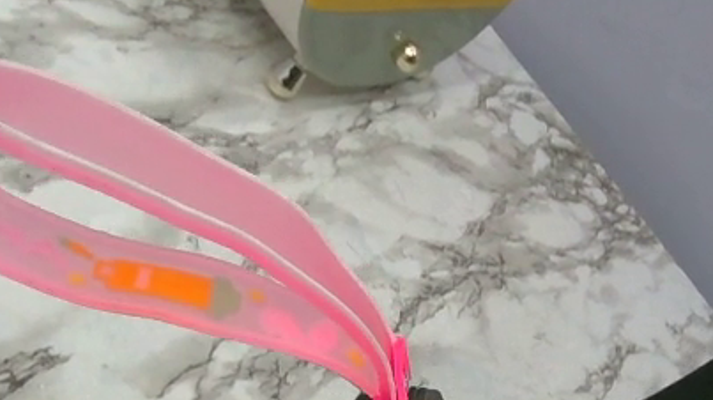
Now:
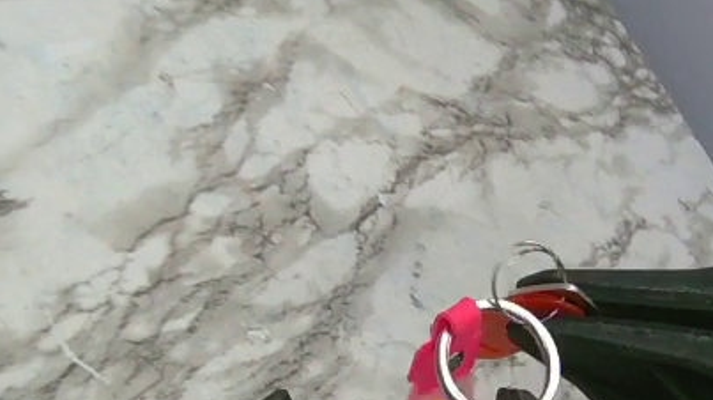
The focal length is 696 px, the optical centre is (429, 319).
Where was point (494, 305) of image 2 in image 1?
moved
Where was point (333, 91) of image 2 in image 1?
[341, 242]
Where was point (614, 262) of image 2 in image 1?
[607, 388]
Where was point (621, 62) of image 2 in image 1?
[603, 200]
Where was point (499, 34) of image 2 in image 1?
[489, 182]
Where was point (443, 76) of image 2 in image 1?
[440, 224]
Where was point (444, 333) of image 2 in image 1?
moved
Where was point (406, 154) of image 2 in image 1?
[408, 296]
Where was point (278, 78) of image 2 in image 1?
hidden
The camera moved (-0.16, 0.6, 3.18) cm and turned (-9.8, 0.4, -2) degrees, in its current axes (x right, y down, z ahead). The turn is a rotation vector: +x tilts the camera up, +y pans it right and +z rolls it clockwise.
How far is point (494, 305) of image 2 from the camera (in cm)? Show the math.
Same point in image 1: it moved, so can't triangulate
Depth: about 17.2 cm
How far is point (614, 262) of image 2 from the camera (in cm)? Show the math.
Same point in image 1: (607, 388)
Lens distortion: small
Corrected for the turn = (607, 388) rotated by (9.8, -0.4, 2) degrees = (601, 275)
Shift in x = 601 - 614 = -13 px
Pixels from centre = 601 - 429 = 172 px
Depth = (focal length * move right - pixels from centre * move ahead) / shift = (696 * (-0.16) - 172 * 3.18) / (-13) = (-111.36 - 546.96) / (-13) = -658.32 / (-13) = 50.6 cm
